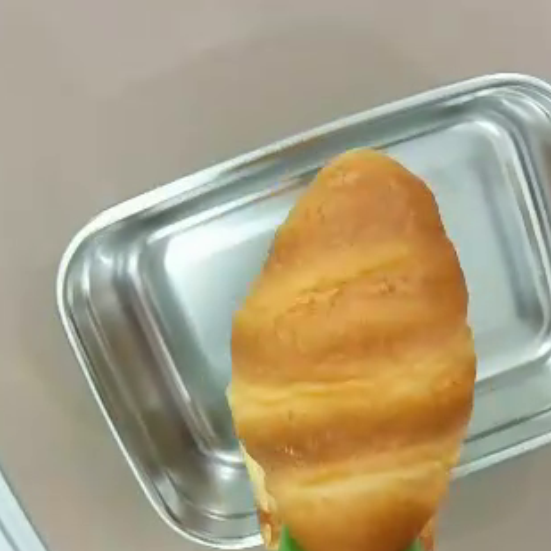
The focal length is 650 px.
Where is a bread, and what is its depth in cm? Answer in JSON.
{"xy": [352, 337], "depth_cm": 11.2}
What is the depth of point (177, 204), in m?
0.223
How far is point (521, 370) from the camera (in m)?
0.263
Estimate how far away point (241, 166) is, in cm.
19.3
